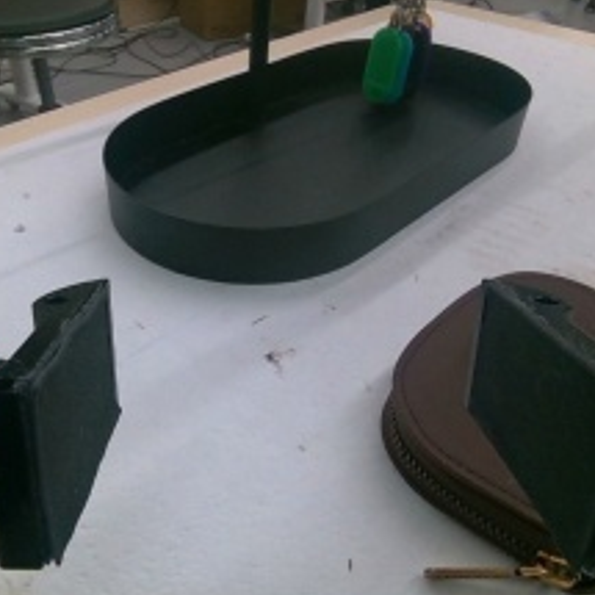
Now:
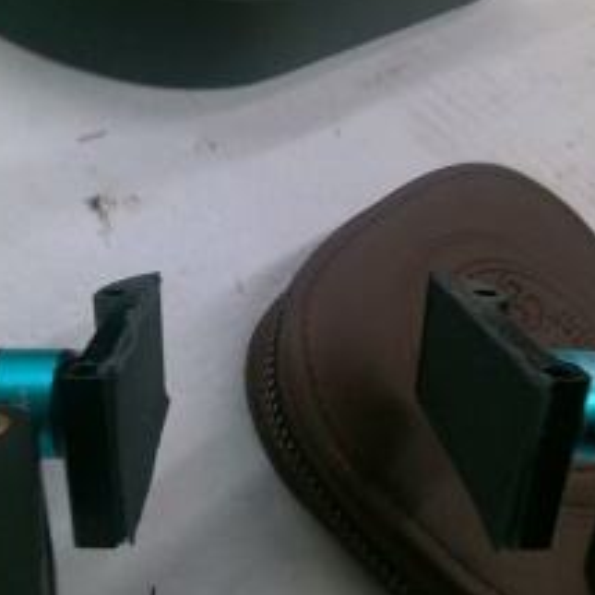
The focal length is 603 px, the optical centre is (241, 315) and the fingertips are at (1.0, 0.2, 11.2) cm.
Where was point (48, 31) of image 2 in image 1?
[223, 267]
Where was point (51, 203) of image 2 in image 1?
[245, 361]
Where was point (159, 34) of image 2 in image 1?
[287, 251]
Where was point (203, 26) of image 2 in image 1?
[312, 239]
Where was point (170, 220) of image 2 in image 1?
[316, 357]
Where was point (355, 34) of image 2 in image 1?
[417, 210]
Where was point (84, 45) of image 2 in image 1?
[244, 269]
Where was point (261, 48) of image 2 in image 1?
[353, 237]
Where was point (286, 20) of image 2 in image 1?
[367, 215]
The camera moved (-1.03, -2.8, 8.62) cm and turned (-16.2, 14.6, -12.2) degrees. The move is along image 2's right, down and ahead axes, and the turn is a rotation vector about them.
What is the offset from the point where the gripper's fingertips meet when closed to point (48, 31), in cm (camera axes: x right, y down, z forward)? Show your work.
Same point in image 1: (223, 267)
Lens distortion: small
With the camera's turn undone = (223, 267) rotated by (16.2, -14.6, 12.2) degrees = (90, 60)
Parallax in x = 90 − 48 = 42 px
Pixels from centre = 90 − 241 = -151 px
Depth = (focal length × move right − pixels from centre × move ahead) ÷ parallax = (603 × (-1.03) − (-151) × 8.62) ÷ 42 = (-621.09 − (-1301.62)) ÷ 42 = 680.53 ÷ 42 = 16.2 cm
Right of the camera = (x − centre x) × depth ÷ focal length = (48 − 241) × 16.2 ÷ 603 = -5.2 cm
Down from the camera = (y − centre y) × depth ÷ focal length = (31 − 315) × 16.2 ÷ 603 = -7.6 cm
Offset = (right, down, depth) − fingertips = (-5.2, -7.6, 16.2) − (1.0, 0.2, 11.2) = (-6.2, -7.8, 5.0) cm
Is that point where the fingertips would close? no
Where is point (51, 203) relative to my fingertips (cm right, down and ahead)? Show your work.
Same point in image 1: (245, 361)
Lens distortion: small
With the camera's turn undone = (245, 361) rotated by (16.2, -14.6, 12.2) degrees = (95, 170)
Parallax in x = 95 − 51 = 44 px
Pixels from centre = 95 − 241 = -146 px
Depth = (focal length × move right − pixels from centre × move ahead) ÷ parallax = (603 × (-1.03) − (-146) × 8.62) ÷ 44 = (-621.09 − (-1258.52)) ÷ 44 = 637.43 ÷ 44 = 14.5 cm
Right of the camera = (x − centre x) × depth ÷ focal length = (51 − 241) × 14.5 ÷ 603 = -4.6 cm
Down from the camera = (y − centre y) × depth ÷ focal length = (203 − 315) × 14.5 ÷ 603 = -2.7 cm
Offset = (right, down, depth) − fingertips = (-4.6, -2.7, 14.5) − (1.0, 0.2, 11.2) = (-5.6, -2.9, 3.3) cm
Is that point where the fingertips would close? no
